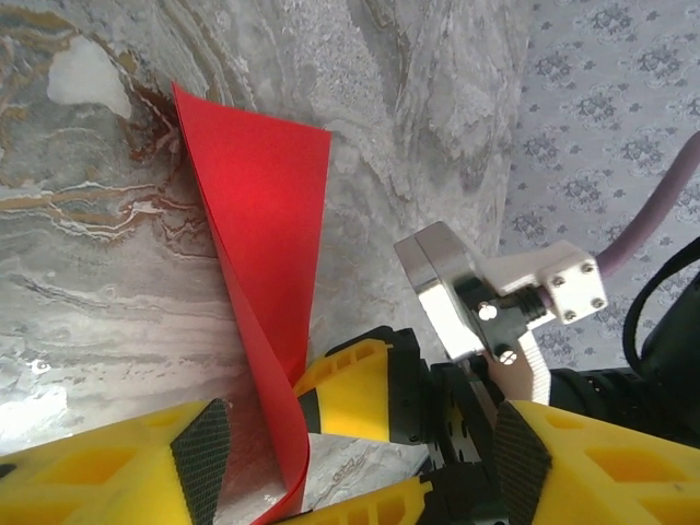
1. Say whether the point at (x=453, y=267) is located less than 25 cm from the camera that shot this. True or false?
True
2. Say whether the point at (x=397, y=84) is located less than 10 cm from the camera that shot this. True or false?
False
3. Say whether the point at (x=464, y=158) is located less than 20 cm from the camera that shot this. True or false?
False
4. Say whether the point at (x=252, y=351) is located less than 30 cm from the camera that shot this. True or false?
True
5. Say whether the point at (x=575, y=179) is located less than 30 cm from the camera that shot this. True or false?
False
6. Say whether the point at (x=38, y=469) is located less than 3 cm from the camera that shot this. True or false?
False
